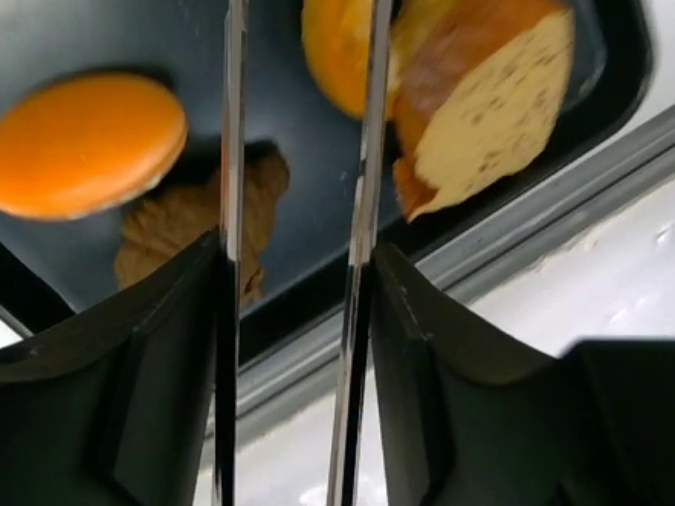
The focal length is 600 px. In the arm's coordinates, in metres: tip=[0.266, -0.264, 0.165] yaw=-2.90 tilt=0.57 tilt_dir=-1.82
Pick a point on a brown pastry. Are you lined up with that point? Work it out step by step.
Brown pastry: pixel (190, 222)
Going straight down, the gripper lands at: (218, 101)
Gap right in the image ~ -0.020 m
Gap up in the image ~ -0.039 m
Image right, in the arm's axes = (cos(yaw), sin(yaw)) = (cos(-2.90), sin(-2.90)) = (-0.971, -0.239)
Image up, in the arm's axes = (-sin(yaw), cos(yaw)) = (0.239, -0.971)
Move = gap right * image right + gap up * image up = -0.020 * (-0.971, -0.239) + (-0.039) * (0.239, -0.971) = (0.010, 0.043) m
New position = tip + move = (0.266, -0.264) + (0.010, 0.043) = (0.276, -0.221) m
Length of the move = sqrt(0.010**2 + 0.043**2) = 0.044 m
Lined up (within 0.02 m)? 0.044 >= 0.02, so no
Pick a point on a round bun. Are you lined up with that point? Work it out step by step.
Round bun: pixel (80, 147)
Going straight down, the gripper lands at: (218, 101)
Gap right in the image ~ -0.059 m
Gap up in the image ~ -0.003 m
Image right, in the arm's axes = (cos(yaw), sin(yaw)) = (cos(-2.90), sin(-2.90)) = (-0.971, -0.239)
Image up, in the arm's axes = (-sin(yaw), cos(yaw)) = (0.239, -0.971)
Move = gap right * image right + gap up * image up = -0.059 * (-0.971, -0.239) + (-0.003) * (0.239, -0.971) = (0.057, 0.017) m
New position = tip + move = (0.266, -0.264) + (0.057, 0.017) = (0.323, -0.247) m
Length of the move = sqrt(0.057**2 + 0.017**2) = 0.059 m
Lined up (within 0.02 m)? 0.059 >= 0.02, so no
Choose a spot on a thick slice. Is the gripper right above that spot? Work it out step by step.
Thick slice: pixel (487, 92)
Going straight down, the gripper lands at: (218, 101)
Gap right in the image ~ 0.103 m
Gap up in the image ~ 0.013 m
Image right, in the arm's axes = (cos(yaw), sin(yaw)) = (cos(-2.90), sin(-2.90)) = (-0.971, -0.239)
Image up, in the arm's axes = (-sin(yaw), cos(yaw)) = (0.239, -0.971)
Move = gap right * image right + gap up * image up = 0.103 * (-0.971, -0.239) + 0.013 * (0.239, -0.971) = (-0.097, -0.037) m
New position = tip + move = (0.266, -0.264) + (-0.097, -0.037) = (0.169, -0.301) m
Length of the move = sqrt((-0.097)**2 + (-0.037)**2) = 0.104 m
Lined up (within 0.02 m)? 0.104 >= 0.02, so no
